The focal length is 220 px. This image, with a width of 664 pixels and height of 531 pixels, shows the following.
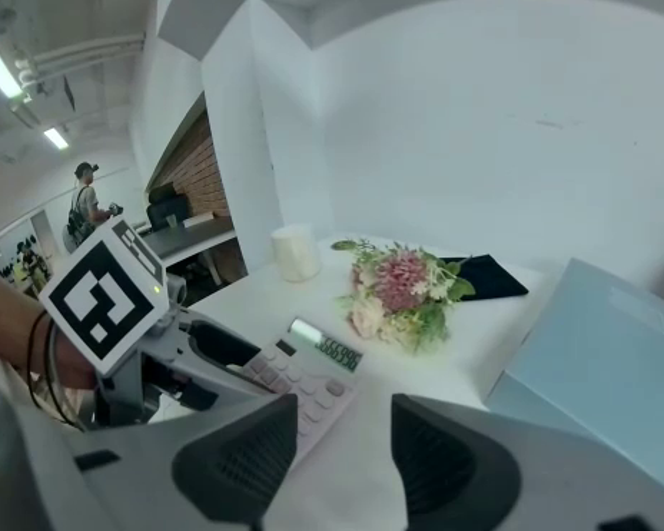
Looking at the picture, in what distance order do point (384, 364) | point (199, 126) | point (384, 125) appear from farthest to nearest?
point (199, 126) → point (384, 125) → point (384, 364)

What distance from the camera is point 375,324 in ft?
0.764

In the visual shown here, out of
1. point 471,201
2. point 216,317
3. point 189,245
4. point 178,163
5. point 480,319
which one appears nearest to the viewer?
point 480,319

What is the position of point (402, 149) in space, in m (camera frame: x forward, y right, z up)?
(0.494, 0.172, 0.290)

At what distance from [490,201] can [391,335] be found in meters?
0.392

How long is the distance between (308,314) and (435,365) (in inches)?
7.79

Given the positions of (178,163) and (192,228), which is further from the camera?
(178,163)

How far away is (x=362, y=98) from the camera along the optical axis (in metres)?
0.502

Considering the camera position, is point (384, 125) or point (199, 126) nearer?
point (384, 125)

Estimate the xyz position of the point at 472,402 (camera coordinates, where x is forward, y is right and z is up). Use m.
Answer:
(0.160, 0.136, -0.130)

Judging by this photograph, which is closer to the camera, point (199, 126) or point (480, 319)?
point (480, 319)

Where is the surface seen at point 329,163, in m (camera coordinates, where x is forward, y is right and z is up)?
(0.664, -0.008, 0.325)

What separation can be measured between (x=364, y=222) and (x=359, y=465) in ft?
2.011

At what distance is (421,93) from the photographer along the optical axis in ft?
1.336

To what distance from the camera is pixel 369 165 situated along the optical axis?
573mm

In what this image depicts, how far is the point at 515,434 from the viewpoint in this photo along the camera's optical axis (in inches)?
1.78

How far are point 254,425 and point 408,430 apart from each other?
0.224 feet

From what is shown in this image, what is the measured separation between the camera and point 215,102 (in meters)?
0.651

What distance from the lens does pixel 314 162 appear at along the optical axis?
0.640 m

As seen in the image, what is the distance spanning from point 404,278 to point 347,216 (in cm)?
51.2

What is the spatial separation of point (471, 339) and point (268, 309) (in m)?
0.310

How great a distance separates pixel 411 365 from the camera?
0.710 feet

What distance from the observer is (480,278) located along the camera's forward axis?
13.33 inches
